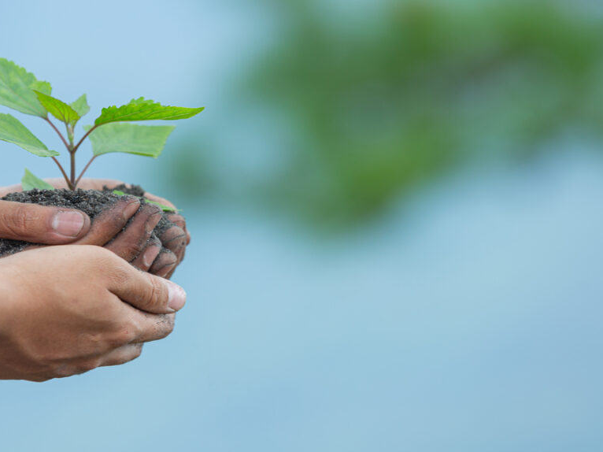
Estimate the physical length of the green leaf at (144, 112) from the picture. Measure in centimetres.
7.4 centimetres
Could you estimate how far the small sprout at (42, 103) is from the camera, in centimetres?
74.1 centimetres
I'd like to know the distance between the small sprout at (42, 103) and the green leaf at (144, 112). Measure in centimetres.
7.3 centimetres
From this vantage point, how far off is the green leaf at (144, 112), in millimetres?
736 millimetres
